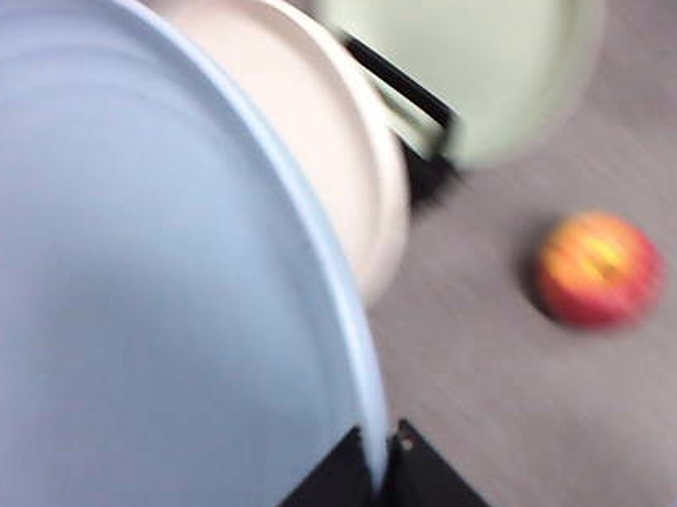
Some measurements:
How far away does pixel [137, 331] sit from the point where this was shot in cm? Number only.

16.9

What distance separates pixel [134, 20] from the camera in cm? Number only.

14.6

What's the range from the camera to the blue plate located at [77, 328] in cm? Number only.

17.9

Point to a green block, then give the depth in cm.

Not found

